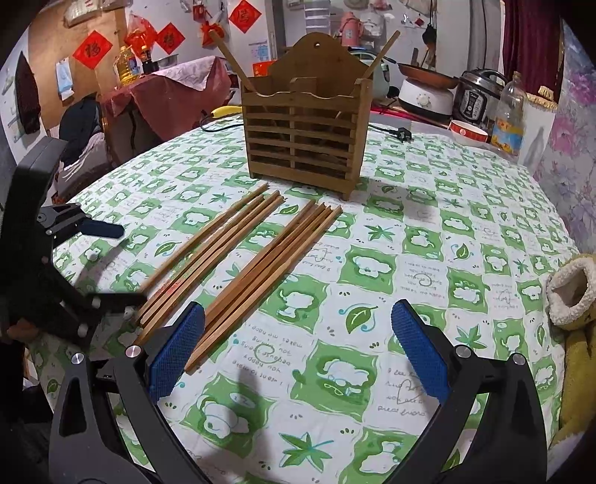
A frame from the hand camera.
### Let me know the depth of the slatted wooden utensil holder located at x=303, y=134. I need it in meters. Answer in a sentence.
The camera is 0.24 meters from the slatted wooden utensil holder located at x=303, y=134.

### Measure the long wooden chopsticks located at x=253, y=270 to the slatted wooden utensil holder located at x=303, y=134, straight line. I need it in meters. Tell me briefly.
Roughly 0.16 meters.

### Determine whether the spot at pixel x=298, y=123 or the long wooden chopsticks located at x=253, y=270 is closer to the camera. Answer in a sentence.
The long wooden chopsticks located at x=253, y=270 are closer to the camera.

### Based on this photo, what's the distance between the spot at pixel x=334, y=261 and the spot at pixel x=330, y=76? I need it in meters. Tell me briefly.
Just about 0.22 meters.

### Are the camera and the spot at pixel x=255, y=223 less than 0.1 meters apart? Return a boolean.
false

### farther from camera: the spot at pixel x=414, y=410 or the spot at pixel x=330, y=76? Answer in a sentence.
That would be the spot at pixel x=330, y=76.

